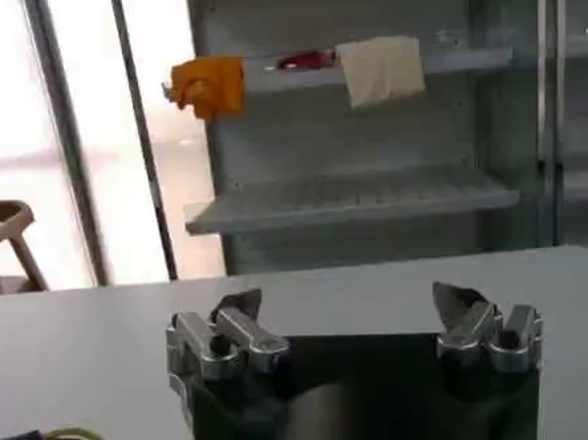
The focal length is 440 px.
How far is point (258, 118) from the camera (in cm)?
150.0
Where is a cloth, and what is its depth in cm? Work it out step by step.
Position in the image: (380, 61)
Opposite edges: (345, 77), (421, 62)
Apparent size = √((421 - 345)² + (77 - 62)²) = 77 px
True size ≈ 19.0 cm
Distance from the camera = focal length · true size / apparent size = 440 · 19.0 / 77 = 108.6 cm
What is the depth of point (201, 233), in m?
1.217
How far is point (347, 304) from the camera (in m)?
0.537
